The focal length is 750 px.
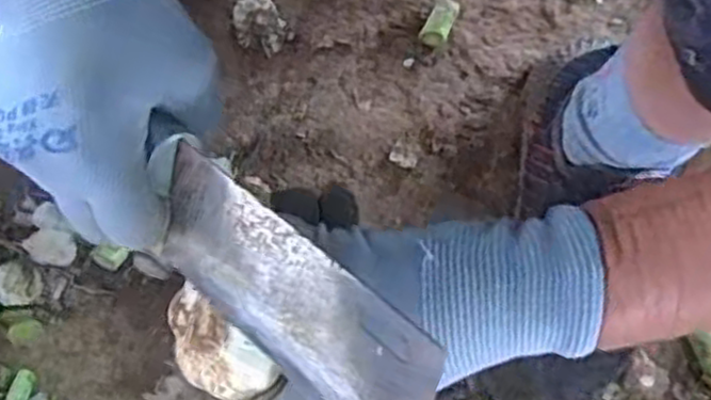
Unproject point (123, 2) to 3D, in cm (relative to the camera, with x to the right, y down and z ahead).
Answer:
(-8.4, -7.0, 26.3)

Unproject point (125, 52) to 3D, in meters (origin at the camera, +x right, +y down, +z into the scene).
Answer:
(-0.082, -0.052, 0.258)

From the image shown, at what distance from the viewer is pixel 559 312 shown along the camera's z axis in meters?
0.254

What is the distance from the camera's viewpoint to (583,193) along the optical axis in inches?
17.85

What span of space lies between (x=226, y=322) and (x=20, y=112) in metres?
0.105

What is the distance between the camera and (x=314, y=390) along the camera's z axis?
236mm

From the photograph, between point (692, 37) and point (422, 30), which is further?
point (422, 30)

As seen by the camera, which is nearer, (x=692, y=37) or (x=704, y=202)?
(x=704, y=202)

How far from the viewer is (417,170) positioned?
0.527 metres

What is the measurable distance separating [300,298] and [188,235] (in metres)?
0.059

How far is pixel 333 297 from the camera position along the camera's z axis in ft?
0.744

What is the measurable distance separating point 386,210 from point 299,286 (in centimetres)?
28.2

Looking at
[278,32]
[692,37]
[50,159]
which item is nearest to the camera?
[50,159]

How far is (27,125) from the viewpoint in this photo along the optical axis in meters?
0.247

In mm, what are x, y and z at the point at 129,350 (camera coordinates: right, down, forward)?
(-144, 96, 455)

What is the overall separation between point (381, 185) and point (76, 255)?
0.678ft

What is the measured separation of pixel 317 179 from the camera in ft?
1.683

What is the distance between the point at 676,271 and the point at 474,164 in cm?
28.6

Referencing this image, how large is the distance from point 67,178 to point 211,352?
0.081 m

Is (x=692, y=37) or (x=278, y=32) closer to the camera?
(x=692, y=37)

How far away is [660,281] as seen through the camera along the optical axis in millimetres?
253

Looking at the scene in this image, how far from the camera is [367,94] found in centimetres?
53.3

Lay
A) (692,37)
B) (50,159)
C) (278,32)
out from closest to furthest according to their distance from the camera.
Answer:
(50,159) → (692,37) → (278,32)
